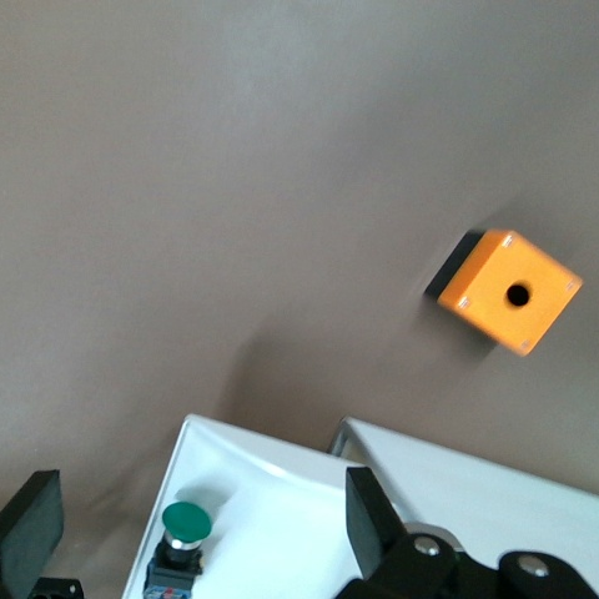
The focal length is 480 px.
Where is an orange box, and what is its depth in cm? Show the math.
Position in the image: (497, 281)
Edge pixels: (454, 251), (553, 321)
Apparent size = √((553 − 454)² + (321 − 251)²) = 121 px
Real size ≈ 9.7 cm
Distance from the camera = focal length × real size / apparent size = 480 × 9.7 / 121 = 38.5 cm
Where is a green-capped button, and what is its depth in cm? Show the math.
Position in the image: (186, 521)
Edge pixels: (164, 522), (210, 522)
Apparent size = 210 − 164 = 46 px
Real size ≈ 3.4 cm
Distance from the camera = focal length × real size / apparent size = 480 × 3.4 / 46 = 35.5 cm
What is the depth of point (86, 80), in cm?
40.3
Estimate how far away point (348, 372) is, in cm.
45.6
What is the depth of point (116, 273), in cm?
43.4
